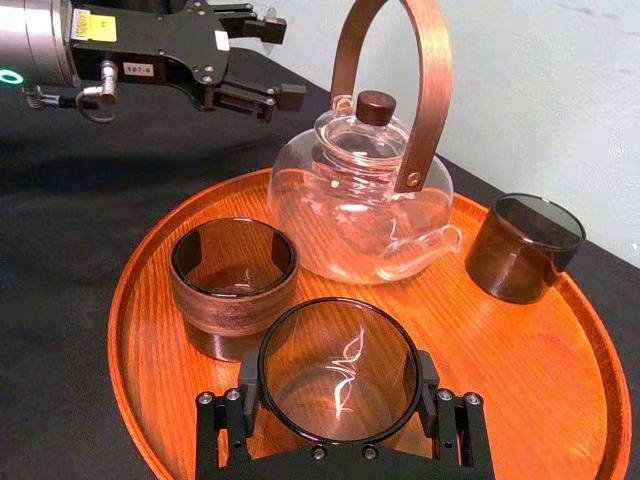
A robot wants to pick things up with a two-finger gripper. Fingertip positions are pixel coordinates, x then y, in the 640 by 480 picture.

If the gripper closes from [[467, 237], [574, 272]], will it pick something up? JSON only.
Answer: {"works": true}

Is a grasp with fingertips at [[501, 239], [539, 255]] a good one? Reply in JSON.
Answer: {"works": false, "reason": "too_narrow"}

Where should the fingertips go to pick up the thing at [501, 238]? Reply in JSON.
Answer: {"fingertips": [[467, 225], [580, 275]]}

